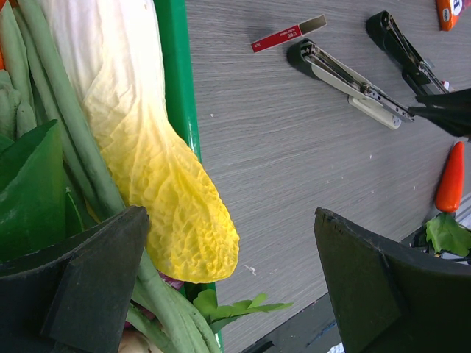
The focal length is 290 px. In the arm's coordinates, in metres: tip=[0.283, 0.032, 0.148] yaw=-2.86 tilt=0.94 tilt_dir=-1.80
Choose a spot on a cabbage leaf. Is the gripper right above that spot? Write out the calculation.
Cabbage leaf: pixel (154, 154)
Where the gripper would land: (199, 203)
Error right in the image ≈ -0.024 m
Error up in the image ≈ 0.031 m
Image right, in the arm's axes = (cos(yaw), sin(yaw)) = (cos(-2.86), sin(-2.86)) = (-0.961, -0.278)
Image up, in the arm's axes = (-sin(yaw), cos(yaw)) = (0.278, -0.961)
Move = error right * image right + error up * image up = -0.024 * (-0.961, -0.278) + 0.031 * (0.278, -0.961) = (0.032, -0.023) m
New position = tip + move = (0.283, 0.032) + (0.032, -0.023) = (0.315, 0.009) m
Distance to move = sqrt(0.032^2 + (-0.023)^2) = 0.039 m
Lined up (within 0.02 m)? 0.039 >= 0.02, so no
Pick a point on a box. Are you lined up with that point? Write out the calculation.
Box: pixel (288, 33)
Where the gripper would land: (199, 203)
Error right in the image ≈ 0.118 m
Error up in the image ≈ 0.142 m
Image right, in the arm's axes = (cos(yaw), sin(yaw)) = (cos(-2.86), sin(-2.86)) = (-0.961, -0.278)
Image up, in the arm's axes = (-sin(yaw), cos(yaw)) = (0.278, -0.961)
Move = error right * image right + error up * image up = 0.118 * (-0.961, -0.278) + 0.142 * (0.278, -0.961) = (-0.074, -0.169) m
New position = tip + move = (0.283, 0.032) + (-0.074, -0.169) = (0.209, -0.137) m
Distance to move = sqrt((-0.074)^2 + (-0.169)^2) = 0.184 m
Lined up (within 0.02 m)? 0.184 >= 0.02, so no
